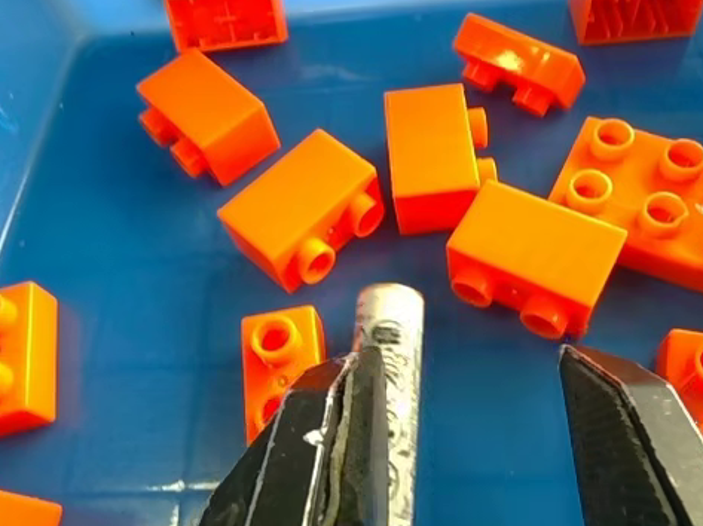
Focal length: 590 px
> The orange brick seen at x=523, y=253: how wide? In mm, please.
Maybe 31 millimetres.
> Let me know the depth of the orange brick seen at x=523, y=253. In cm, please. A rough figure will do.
The orange brick seen at x=523, y=253 sits about 12 centimetres away.
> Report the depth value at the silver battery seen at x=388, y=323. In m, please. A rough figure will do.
It's 0.11 metres away.
